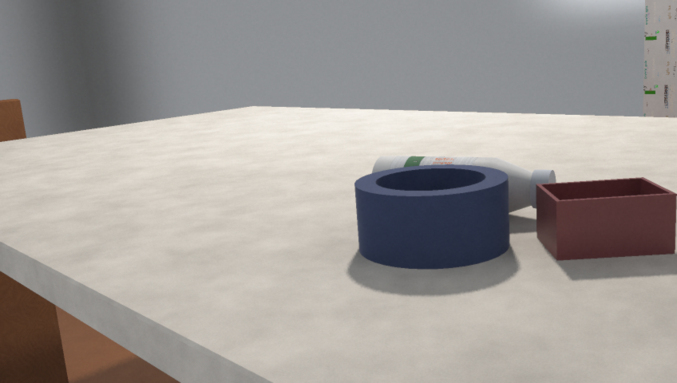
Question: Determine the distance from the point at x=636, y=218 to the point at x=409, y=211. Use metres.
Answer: approximately 0.141 m

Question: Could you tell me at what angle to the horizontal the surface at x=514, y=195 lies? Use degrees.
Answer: approximately 82 deg

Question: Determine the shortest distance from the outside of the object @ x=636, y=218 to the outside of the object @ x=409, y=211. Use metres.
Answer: approximately 0.021 m

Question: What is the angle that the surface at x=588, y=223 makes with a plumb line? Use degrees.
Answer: approximately 0 deg

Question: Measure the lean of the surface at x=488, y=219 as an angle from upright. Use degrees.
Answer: approximately 0 deg

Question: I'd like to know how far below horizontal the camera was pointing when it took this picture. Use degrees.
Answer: approximately 12 deg

